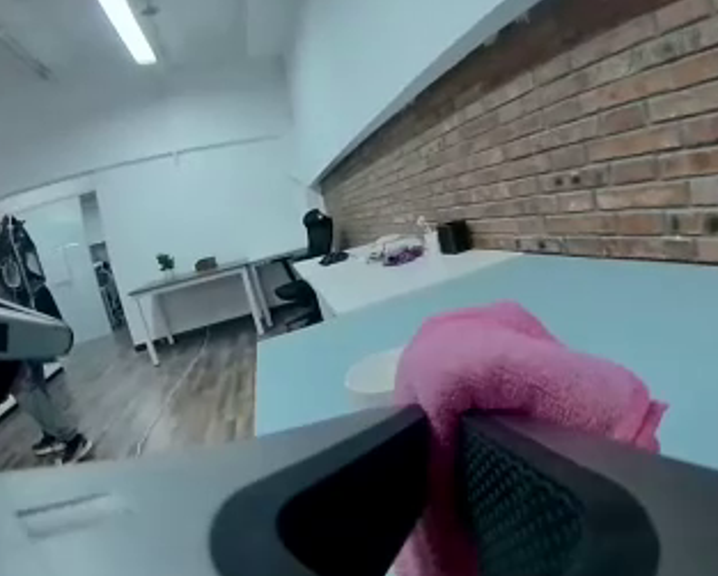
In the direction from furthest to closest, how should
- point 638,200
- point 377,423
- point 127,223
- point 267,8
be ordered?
point 127,223
point 267,8
point 638,200
point 377,423

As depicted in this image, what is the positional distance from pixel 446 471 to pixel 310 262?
6.326 feet

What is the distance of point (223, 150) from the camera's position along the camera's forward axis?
3.525 meters

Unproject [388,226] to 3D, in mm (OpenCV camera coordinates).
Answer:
(162, -348, 1952)

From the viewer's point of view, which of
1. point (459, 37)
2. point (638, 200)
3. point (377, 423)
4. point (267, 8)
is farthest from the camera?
point (267, 8)

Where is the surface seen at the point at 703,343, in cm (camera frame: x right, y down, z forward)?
(37.4, 7.7, 27.1)

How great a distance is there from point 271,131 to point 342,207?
147.5 cm

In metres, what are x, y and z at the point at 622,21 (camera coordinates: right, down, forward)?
(0.456, -0.485, 0.401)

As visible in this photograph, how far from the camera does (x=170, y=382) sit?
104.45 inches

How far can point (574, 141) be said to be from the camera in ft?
2.035

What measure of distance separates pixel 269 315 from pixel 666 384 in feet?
11.994

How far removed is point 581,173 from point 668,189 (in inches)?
8.35

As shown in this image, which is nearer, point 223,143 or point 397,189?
point 397,189

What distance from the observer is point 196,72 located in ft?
10.890

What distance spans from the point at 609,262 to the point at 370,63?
117.6 cm

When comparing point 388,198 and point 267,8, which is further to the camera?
point 267,8

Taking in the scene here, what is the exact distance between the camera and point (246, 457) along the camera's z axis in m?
0.078

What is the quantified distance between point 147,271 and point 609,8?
4.187 m

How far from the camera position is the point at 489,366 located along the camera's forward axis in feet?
0.339

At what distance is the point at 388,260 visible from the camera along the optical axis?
1.239 meters

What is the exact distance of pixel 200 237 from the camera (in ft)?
11.933

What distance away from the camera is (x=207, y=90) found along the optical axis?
3.379m

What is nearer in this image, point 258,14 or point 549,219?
point 549,219
